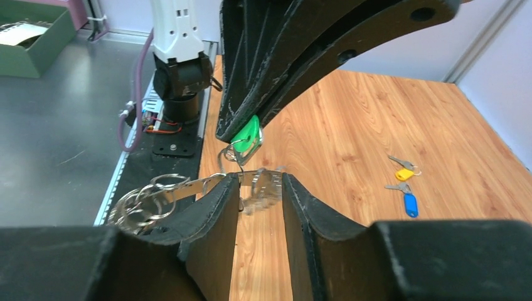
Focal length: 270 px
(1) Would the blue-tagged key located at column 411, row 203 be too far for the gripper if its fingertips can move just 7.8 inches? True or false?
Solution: True
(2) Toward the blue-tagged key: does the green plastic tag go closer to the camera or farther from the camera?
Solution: Farther
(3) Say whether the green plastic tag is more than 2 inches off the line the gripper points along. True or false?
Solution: False
